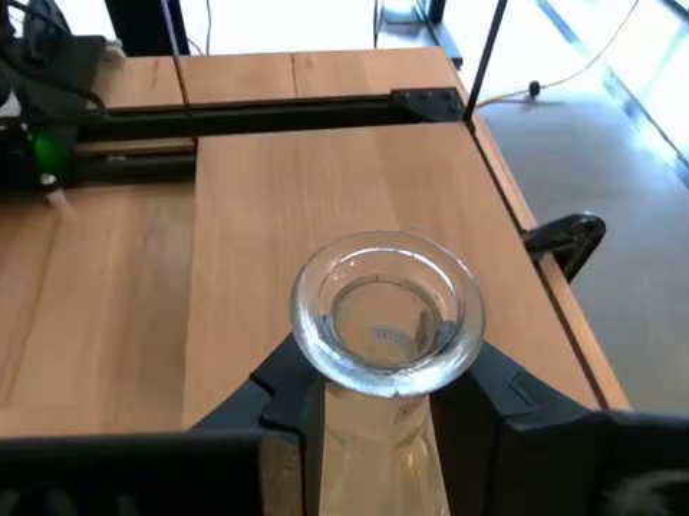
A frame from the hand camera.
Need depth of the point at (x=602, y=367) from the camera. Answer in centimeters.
Maybe 26.2 centimeters.
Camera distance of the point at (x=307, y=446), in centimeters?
6.9 centimeters from the camera.
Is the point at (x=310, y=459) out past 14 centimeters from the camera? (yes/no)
no
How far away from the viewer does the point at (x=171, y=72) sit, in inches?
The point at (x=171, y=72) sits about 16.9 inches away.
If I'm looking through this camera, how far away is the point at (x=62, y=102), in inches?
Roughly 14.0 inches from the viewpoint.
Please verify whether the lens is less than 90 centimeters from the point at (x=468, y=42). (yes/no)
no
